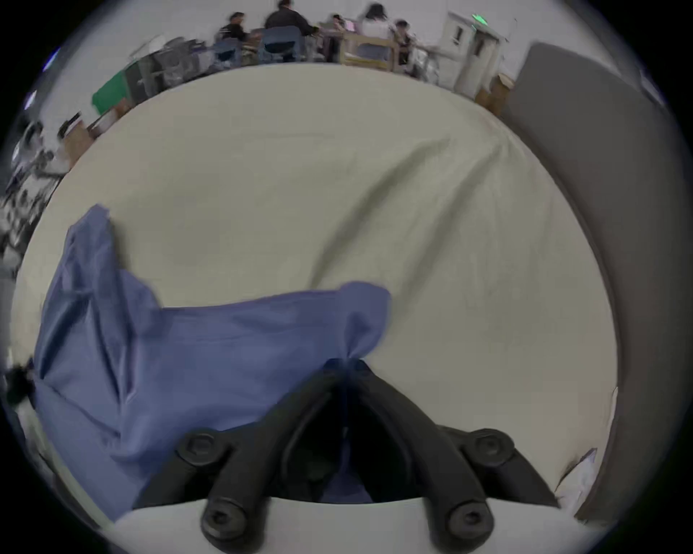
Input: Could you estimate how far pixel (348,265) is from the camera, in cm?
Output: 14.3 centimetres
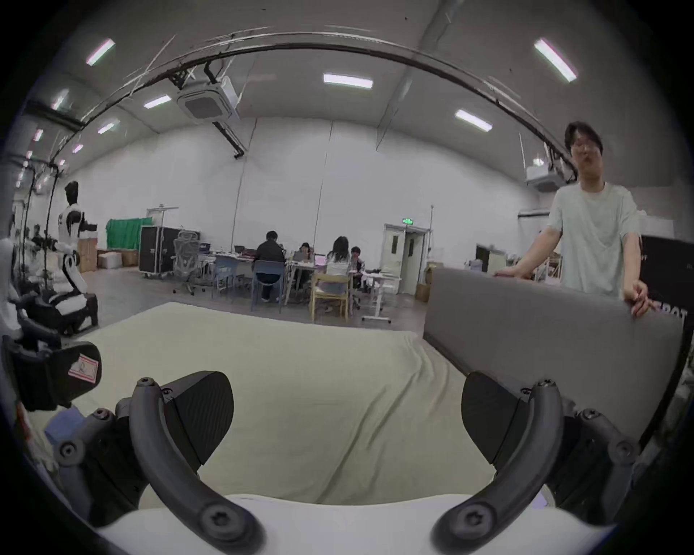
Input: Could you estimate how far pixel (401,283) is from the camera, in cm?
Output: 694.3 centimetres
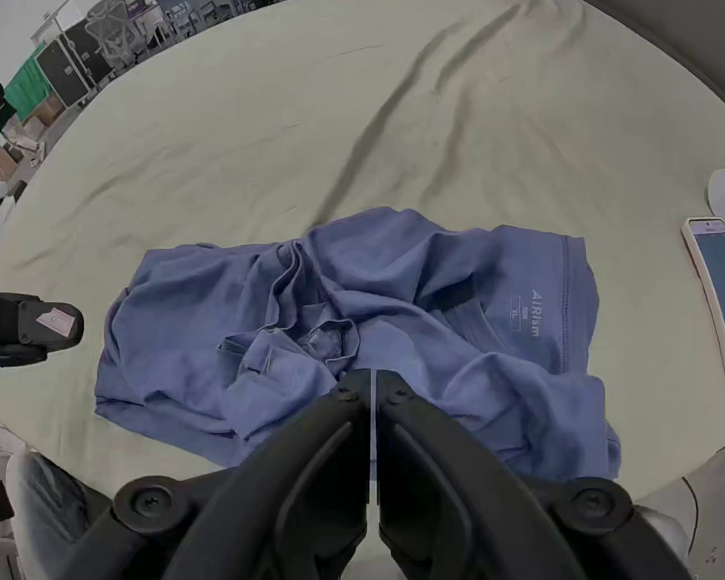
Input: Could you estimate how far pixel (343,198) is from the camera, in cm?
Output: 28.4 centimetres
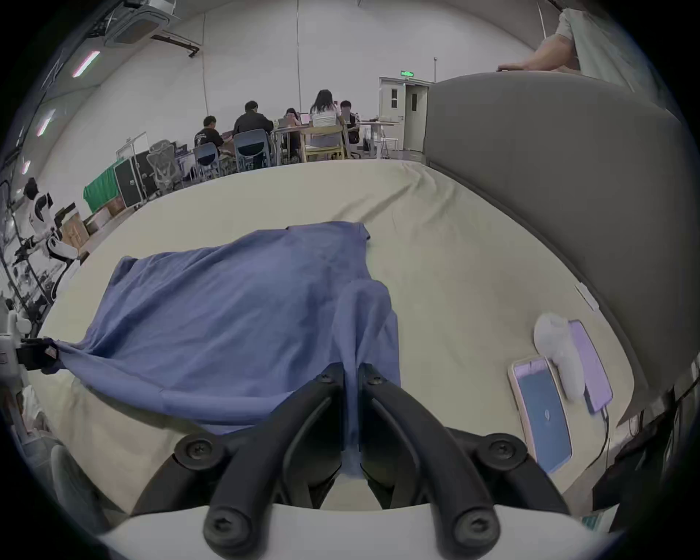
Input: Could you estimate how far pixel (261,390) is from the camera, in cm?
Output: 15.4 centimetres
